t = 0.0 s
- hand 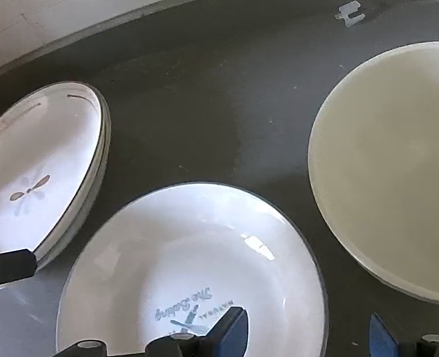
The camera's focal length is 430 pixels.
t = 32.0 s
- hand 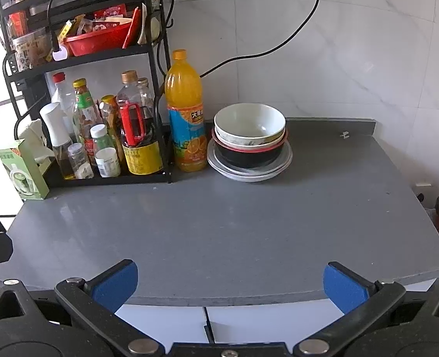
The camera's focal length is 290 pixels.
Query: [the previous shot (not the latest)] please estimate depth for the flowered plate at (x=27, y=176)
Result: 36.5 centimetres
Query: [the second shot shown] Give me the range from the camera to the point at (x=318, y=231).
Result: 54.6 centimetres
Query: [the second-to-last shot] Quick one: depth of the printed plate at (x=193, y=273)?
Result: 28.4 centimetres
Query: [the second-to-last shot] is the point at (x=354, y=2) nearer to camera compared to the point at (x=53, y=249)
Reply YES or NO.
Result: NO
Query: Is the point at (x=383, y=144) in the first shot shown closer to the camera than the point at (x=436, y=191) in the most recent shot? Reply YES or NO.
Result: YES
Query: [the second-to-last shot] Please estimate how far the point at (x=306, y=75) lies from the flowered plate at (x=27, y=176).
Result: 26.5 centimetres
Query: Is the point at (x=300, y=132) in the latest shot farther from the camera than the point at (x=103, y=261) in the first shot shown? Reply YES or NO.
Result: YES
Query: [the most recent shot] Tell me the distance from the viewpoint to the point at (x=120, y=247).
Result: 54.8 centimetres
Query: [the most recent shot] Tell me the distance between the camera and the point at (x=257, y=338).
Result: 55.7 centimetres
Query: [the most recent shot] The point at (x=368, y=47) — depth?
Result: 68.0 centimetres
